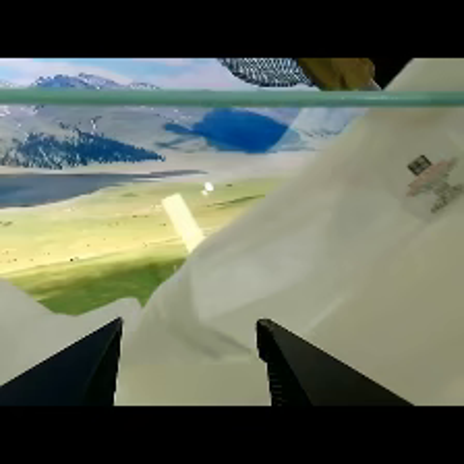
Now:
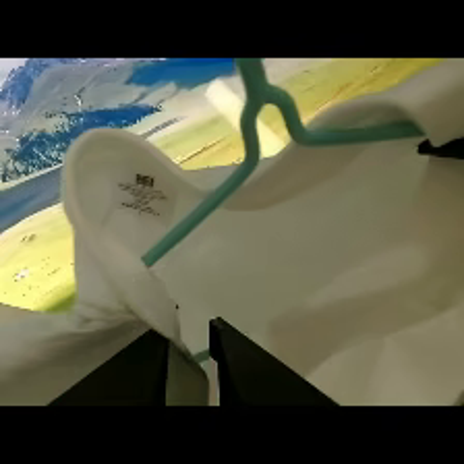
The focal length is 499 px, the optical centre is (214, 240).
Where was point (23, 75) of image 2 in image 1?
[49, 85]
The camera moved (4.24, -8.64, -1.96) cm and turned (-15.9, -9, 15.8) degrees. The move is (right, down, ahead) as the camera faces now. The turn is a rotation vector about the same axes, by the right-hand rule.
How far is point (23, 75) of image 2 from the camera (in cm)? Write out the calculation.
In image 1: (49, 85)
Lens distortion: small
Corrected for the turn = (49, 85) rotated by (15.9, 9, -15.8) degrees = (60, -25)
Disparity in y = -25 - 75 = -100 px
Pixels from centre = -25 - 240 = -265 px
Depth = (focal length * move down - pixels from centre * move ahead) / disparity = (499 * (-8.64) - (-265) * (-1.96)) / (-100) = (-4311.36 - 519.4) / (-100) = -4830.76 / (-100) = 48.3 cm
